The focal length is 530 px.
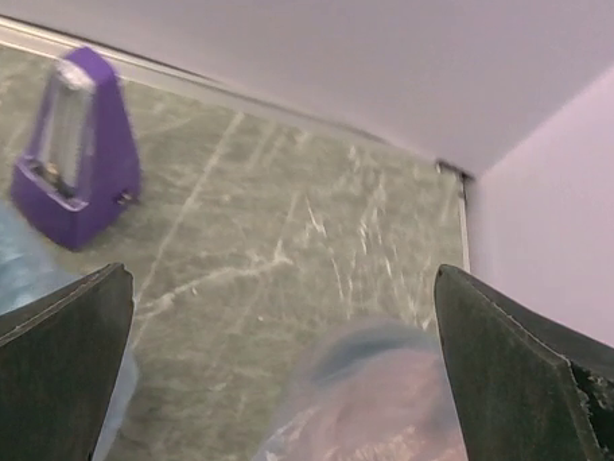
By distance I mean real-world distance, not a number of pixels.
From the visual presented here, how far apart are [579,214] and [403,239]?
0.209 meters

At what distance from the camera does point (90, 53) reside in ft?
1.354

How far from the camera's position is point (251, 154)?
2.200 ft

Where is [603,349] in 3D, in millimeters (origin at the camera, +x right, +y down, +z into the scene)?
(49, 20, 88)

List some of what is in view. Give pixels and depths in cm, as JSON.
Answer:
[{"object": "purple metronome", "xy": [74, 150], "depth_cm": 45.4}]

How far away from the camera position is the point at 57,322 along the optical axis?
0.104 m

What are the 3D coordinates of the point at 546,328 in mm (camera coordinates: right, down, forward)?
(43, 17, 96)

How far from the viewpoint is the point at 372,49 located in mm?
624

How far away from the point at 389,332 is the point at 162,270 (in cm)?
25.5

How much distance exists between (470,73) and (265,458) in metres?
0.488

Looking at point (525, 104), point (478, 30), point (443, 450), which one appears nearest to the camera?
point (443, 450)

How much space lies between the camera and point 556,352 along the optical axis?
0.084 meters

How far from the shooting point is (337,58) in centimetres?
64.5

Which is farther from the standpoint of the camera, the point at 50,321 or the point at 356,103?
the point at 356,103

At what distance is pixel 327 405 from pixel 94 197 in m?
0.293

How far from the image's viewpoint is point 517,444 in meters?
0.093

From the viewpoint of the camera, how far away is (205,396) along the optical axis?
526 mm

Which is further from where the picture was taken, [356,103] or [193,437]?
[356,103]
